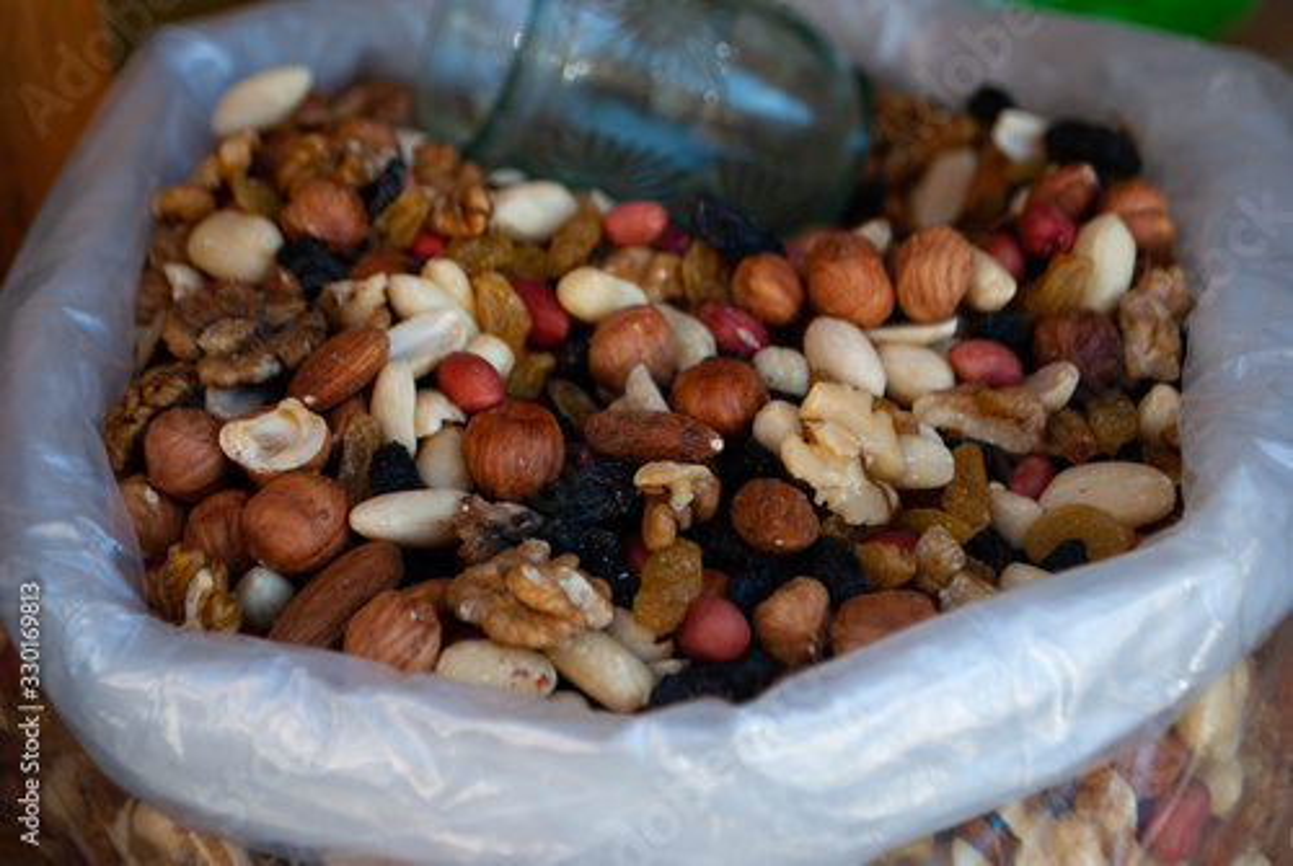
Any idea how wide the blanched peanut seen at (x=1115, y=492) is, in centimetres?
Approximately 0.8 centimetres.
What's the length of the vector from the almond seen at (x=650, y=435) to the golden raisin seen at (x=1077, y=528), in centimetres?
Approximately 6.5 centimetres.
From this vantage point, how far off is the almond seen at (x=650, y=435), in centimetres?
Approximately 26.7 centimetres.
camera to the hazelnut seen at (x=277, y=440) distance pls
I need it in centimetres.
Approximately 26.6 centimetres.
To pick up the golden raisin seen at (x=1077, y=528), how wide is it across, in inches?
Approximately 0.3 inches.
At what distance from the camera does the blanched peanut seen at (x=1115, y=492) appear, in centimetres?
Approximately 27.2 centimetres.
